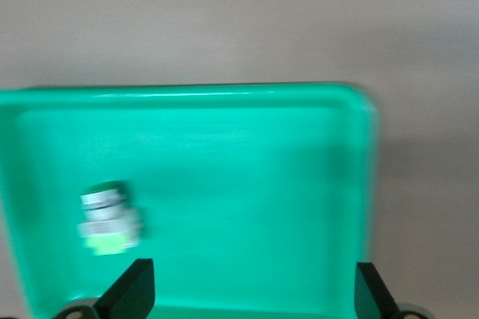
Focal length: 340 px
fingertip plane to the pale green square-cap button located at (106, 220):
14.2 cm
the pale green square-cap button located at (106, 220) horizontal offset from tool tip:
14.4 cm left
